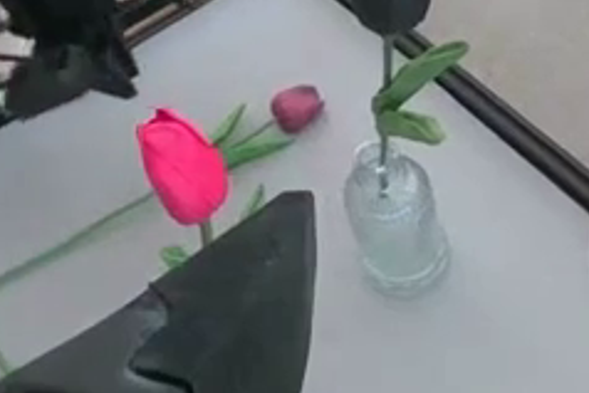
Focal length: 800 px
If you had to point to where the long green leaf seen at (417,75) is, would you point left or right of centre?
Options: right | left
right
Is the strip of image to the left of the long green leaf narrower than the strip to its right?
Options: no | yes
no
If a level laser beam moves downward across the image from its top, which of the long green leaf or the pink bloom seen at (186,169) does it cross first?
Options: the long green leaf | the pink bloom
the long green leaf
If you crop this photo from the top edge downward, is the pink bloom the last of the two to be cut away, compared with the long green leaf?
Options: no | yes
yes
